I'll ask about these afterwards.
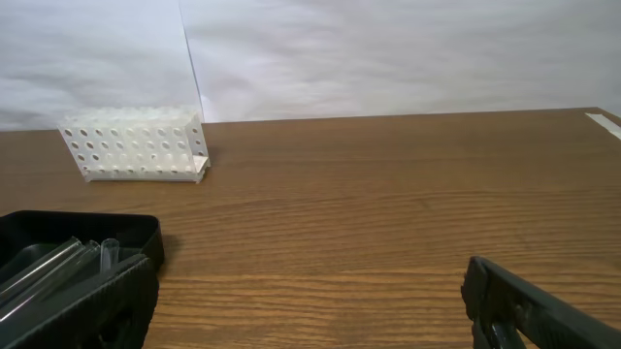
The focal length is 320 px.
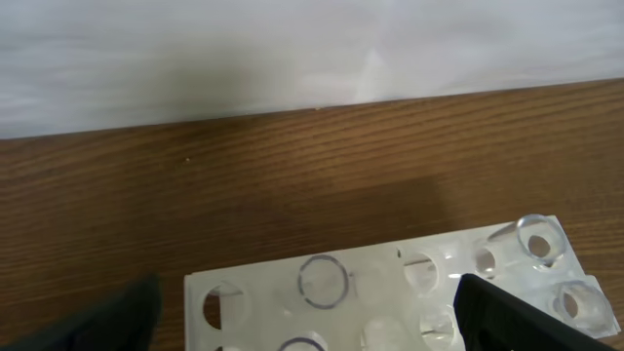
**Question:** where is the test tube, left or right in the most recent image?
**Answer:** right

